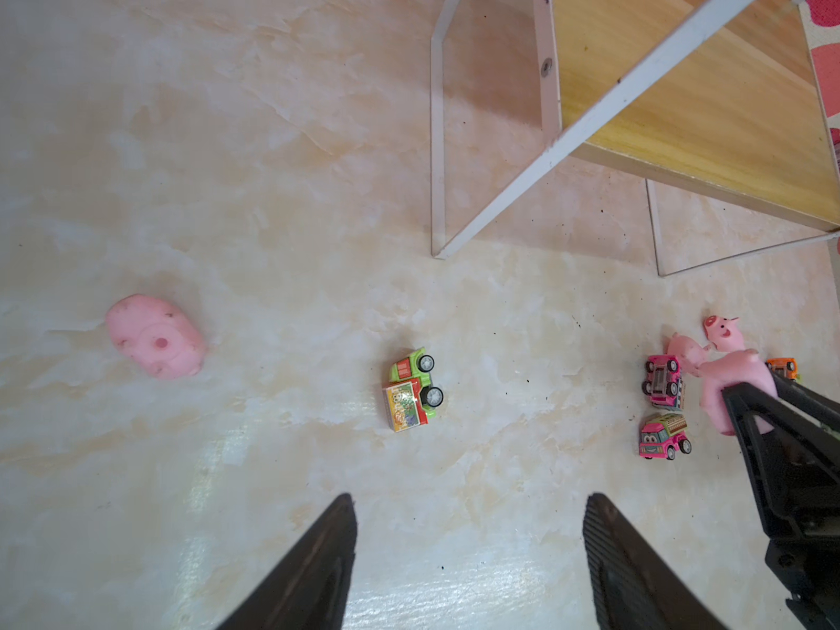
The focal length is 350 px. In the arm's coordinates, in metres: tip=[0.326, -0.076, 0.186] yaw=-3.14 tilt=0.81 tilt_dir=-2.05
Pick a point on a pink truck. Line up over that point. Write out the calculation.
Pink truck: at (664, 431)
Where the gripper would land: (366, 439)
Gap right in the picture: about 0.279 m
Gap up in the picture: about -0.004 m
Picture right, in the arm's axes = (cos(yaw), sin(yaw)) = (cos(-3.14), sin(-3.14)) = (-1.000, -0.002)
Picture up, in the arm's axes = (-sin(yaw), cos(yaw)) = (0.002, -1.000)
Move = gap right * picture right + gap up * picture up = 0.279 * (-1.000, -0.002) + (-0.004) * (0.002, -1.000) = (-0.279, 0.003) m
Goal = tip + move = (0.326, -0.076) + (-0.279, 0.003) = (0.047, -0.073) m
Distance to move = sqrt((-0.279)^2 + 0.003^2) = 0.279 m
Already lined up (within 0.02 m)? 0.279 >= 0.02, so no
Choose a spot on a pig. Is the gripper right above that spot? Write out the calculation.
Pig: at (723, 333)
Where the gripper would land: (366, 439)
Gap right in the picture: about 0.404 m
Gap up in the picture: about 0.095 m
Picture right, in the arm's axes = (cos(yaw), sin(yaw)) = (cos(-3.14), sin(-3.14)) = (-1.000, -0.002)
Picture up, in the arm's axes = (-sin(yaw), cos(yaw)) = (0.002, -1.000)
Move = gap right * picture right + gap up * picture up = 0.404 * (-1.000, -0.002) + 0.095 * (0.002, -1.000) = (-0.404, -0.096) m
Goal = tip + move = (0.326, -0.076) + (-0.404, -0.096) = (-0.078, -0.172) m
Distance to move = sqrt((-0.404)^2 + (-0.096)^2) = 0.415 m
Lined up (within 0.02 m)? 0.415 >= 0.02, so no
